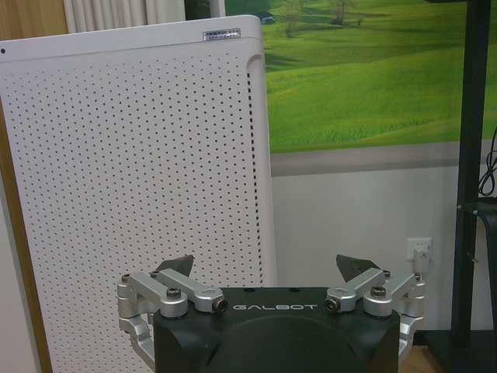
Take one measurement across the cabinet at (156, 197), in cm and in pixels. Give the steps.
Real size ~ 54.4 cm
Endpoints: (23, 211), (271, 185)
Size in the image = sqrt((271 - 23)**2 + (211 - 185)**2) = 249 px
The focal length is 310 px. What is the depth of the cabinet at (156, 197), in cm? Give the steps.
Depth = focal length * real size / size in the image = 310 * 54.4 / 249 = 67.7 cm
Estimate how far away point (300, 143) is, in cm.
109.6
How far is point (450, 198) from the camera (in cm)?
107.7
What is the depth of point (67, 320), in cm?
70.6
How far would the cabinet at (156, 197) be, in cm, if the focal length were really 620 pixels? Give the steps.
Depth = focal length * real size / size in the image = 620 * 54.4 / 249 = 135.5 cm
